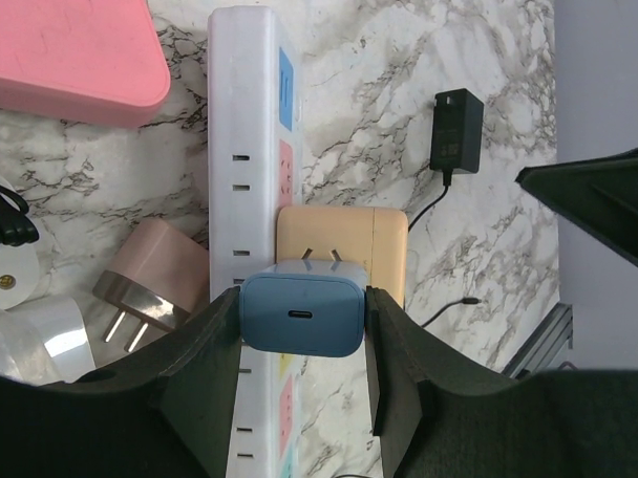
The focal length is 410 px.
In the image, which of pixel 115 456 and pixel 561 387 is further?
pixel 115 456

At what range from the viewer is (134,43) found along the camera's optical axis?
0.524 feet

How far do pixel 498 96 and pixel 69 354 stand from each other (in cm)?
50.6

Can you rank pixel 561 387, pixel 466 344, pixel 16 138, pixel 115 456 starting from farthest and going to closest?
1. pixel 466 344
2. pixel 16 138
3. pixel 115 456
4. pixel 561 387

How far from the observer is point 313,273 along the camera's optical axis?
14.3cm

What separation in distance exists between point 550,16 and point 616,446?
0.731m

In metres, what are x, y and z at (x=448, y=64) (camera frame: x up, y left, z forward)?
(0.174, -0.130, 0.409)

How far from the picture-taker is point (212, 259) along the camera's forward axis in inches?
7.23

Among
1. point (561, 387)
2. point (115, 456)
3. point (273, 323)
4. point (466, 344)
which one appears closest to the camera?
point (561, 387)

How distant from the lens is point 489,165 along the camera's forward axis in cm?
48.8

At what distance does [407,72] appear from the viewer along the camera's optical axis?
363mm

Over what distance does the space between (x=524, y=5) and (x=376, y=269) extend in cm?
52.8

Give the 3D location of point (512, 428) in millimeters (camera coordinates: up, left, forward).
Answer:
(-19, -19, 40)

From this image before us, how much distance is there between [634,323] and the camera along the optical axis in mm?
678

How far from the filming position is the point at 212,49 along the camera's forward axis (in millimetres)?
177

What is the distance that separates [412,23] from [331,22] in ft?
0.349

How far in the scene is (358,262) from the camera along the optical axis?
0.179 metres

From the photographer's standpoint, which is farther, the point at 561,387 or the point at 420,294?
the point at 420,294

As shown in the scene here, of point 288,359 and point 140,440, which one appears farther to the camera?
point 288,359

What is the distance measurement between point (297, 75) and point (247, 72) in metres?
0.048

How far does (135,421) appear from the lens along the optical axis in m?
0.060

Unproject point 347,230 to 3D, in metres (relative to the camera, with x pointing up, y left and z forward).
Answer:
(0.004, -0.013, 0.180)
